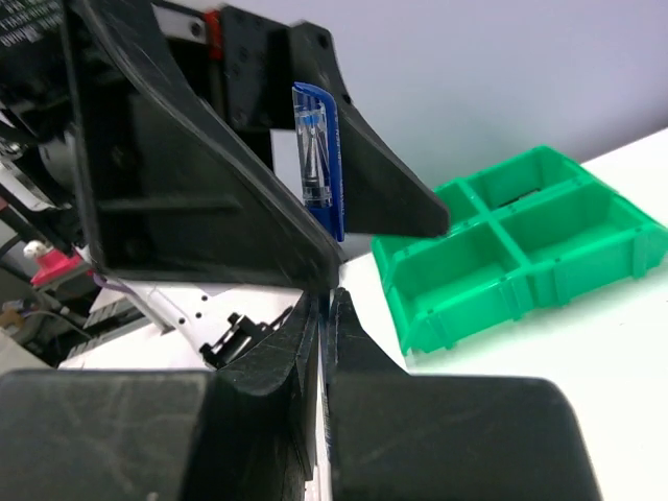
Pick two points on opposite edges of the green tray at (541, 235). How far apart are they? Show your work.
Actual size ≈ 33.4 cm
Edges: (383, 288), (624, 199)
Size in pixels = sqrt((624 - 383)^2 + (288 - 199)^2) = 257 px
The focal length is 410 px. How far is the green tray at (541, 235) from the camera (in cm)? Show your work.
Distance = focal length * actual size / size in pixels = 410 * 33.4 / 257 = 53.3 cm
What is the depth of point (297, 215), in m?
0.110
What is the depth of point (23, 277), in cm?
171.1
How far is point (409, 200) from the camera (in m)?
0.172
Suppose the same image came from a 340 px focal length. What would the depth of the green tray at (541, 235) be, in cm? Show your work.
Distance = focal length * actual size / size in pixels = 340 * 33.4 / 257 = 44.2 cm
